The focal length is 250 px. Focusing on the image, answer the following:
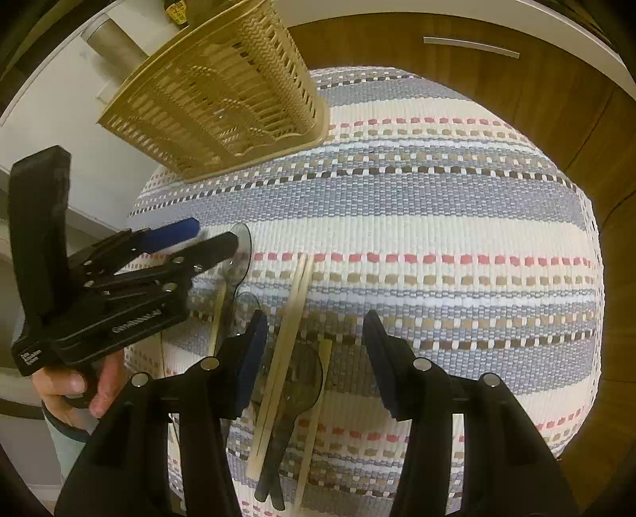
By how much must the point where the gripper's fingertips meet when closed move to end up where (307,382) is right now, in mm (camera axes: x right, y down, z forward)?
(-8, 51, 30)

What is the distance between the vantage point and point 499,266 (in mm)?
132

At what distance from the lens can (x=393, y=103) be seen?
189mm

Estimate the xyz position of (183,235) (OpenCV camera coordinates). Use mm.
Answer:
(-118, -21, 193)

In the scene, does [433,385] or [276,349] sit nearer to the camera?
[433,385]

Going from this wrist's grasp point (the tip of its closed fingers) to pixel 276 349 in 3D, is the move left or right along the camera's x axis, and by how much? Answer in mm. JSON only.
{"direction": "left", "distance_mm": 32}

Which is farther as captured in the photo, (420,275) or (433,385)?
(420,275)

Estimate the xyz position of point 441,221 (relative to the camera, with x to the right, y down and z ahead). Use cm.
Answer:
(8.6, -2.6, 15.4)

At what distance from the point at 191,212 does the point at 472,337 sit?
284 mm

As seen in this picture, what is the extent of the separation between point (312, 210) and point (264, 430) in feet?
0.591

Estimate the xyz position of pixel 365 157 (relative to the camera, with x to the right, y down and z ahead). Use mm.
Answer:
(39, -83, 185)

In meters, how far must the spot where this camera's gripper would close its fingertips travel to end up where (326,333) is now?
0.038

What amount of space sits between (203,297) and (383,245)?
163 mm

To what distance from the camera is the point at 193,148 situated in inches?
7.71

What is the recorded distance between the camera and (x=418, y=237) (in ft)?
0.516

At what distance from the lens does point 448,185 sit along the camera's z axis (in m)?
0.157

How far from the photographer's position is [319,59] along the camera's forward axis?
0.890 ft

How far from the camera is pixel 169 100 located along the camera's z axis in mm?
131

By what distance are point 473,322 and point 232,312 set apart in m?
0.182

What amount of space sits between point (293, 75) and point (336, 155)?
7.8cm

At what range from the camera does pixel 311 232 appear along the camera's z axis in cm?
18.6

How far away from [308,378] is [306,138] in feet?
0.640

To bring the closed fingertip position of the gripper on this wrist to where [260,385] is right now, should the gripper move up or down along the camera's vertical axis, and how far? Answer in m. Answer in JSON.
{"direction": "down", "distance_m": 0.061}

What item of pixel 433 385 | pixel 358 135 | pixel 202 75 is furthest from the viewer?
pixel 358 135

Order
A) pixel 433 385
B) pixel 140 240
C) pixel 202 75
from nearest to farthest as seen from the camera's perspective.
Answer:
pixel 433 385 → pixel 202 75 → pixel 140 240

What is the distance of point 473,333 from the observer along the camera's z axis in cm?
13.0
